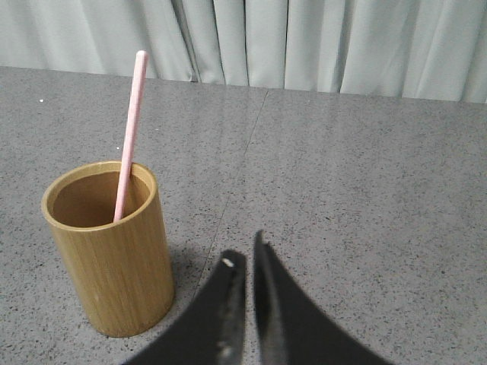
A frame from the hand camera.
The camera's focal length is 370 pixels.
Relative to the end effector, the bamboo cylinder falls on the left.
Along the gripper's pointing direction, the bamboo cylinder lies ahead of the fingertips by 13.3 cm.
